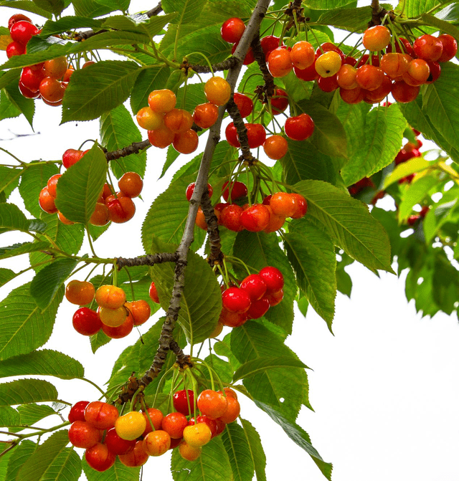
[request] How far into the scene is the large green leaf near x=314, y=267, counting from the camera?
[reply] About 71.2 cm
[request] Would the ripe red cherry near x=299, y=127 be more than 30 cm from the camera in this shot? Answer yes or no.
[reply] Yes
[request] Give the 3D distance separating the unripe yellow cherry near x=130, y=425 and the large green leaf near x=314, y=267.
[reply] About 22.2 cm
[request] Work out how far the unripe yellow cherry near x=130, y=425 is from the camera's viewpoint.
[reply] About 56.0 cm
[request] What distance separates the green leaf near x=192, y=294 from the camera?
[reply] About 60.5 cm
[request] Please compute the straight-line distance between the cluster of cherries near x=150, y=428 and the ripe red cherry near x=299, y=127.
[reply] About 28.0 cm
[request] How far is the cluster of cherries near x=150, y=428 from me, looking through this camera?
[reply] About 58.2 cm
